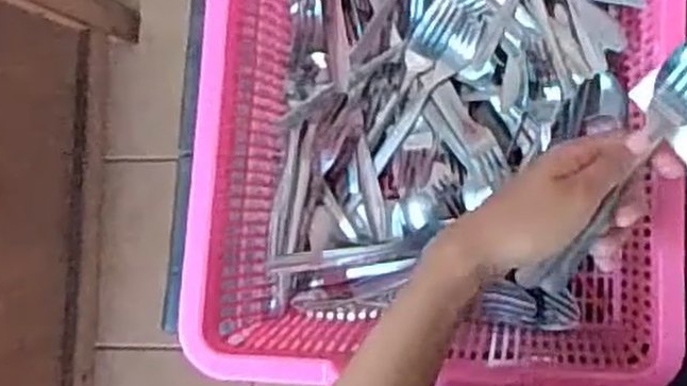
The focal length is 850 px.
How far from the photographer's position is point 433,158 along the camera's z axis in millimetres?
612

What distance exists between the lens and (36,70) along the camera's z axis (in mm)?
1164

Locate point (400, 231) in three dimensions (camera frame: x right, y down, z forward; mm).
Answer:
(42, 27, 621)

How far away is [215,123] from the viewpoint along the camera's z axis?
0.565 metres

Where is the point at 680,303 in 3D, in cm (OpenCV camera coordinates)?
(20.1, 6.7, 49.2)

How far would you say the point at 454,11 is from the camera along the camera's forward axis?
0.610 meters

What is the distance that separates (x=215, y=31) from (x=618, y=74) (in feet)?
0.914

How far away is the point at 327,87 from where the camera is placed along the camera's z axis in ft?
2.013

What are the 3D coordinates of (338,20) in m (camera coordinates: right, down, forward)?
(-0.003, -0.126, 0.621)

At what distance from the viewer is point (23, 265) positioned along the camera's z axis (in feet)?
3.785

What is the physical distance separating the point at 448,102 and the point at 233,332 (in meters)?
0.214

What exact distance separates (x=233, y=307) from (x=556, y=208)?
252 millimetres

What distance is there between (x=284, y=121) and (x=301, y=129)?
1.5 centimetres

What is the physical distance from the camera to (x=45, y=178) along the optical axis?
3.916 feet

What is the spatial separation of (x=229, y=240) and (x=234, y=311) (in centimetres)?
4.9

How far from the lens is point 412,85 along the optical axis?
0.621m

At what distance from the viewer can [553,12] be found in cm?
59.7
